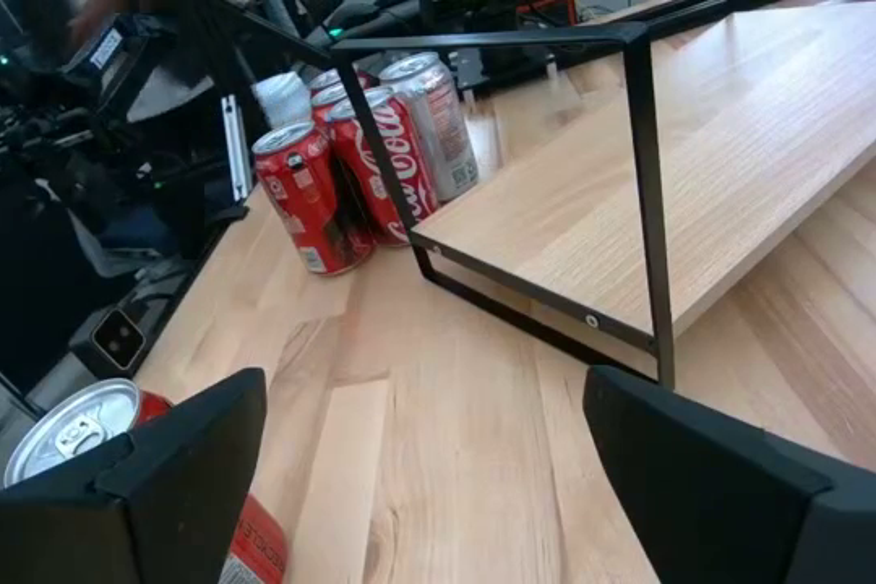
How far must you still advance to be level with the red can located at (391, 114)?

~33.6 cm

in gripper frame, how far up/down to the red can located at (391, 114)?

up 4.3 cm

